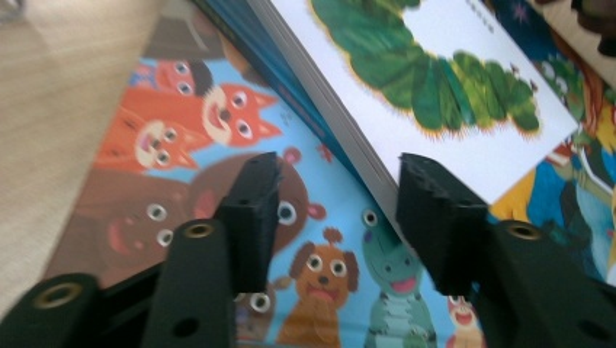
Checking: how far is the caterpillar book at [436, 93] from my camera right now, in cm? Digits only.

14.2

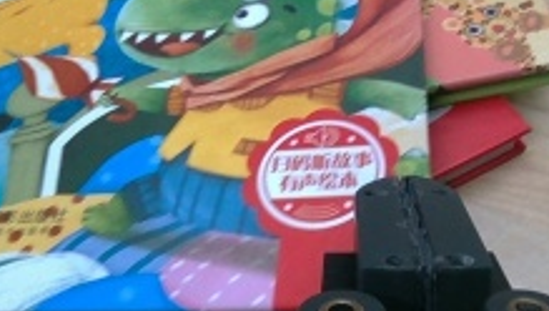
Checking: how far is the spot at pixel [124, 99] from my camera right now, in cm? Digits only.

16.2

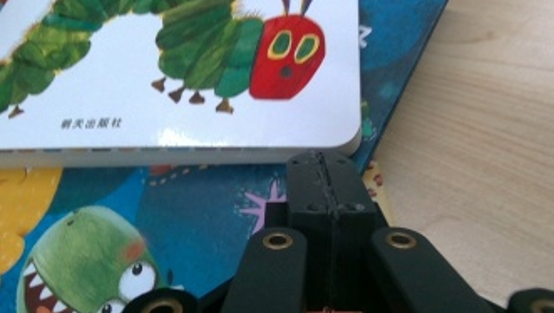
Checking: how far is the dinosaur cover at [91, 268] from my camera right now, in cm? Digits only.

12.3

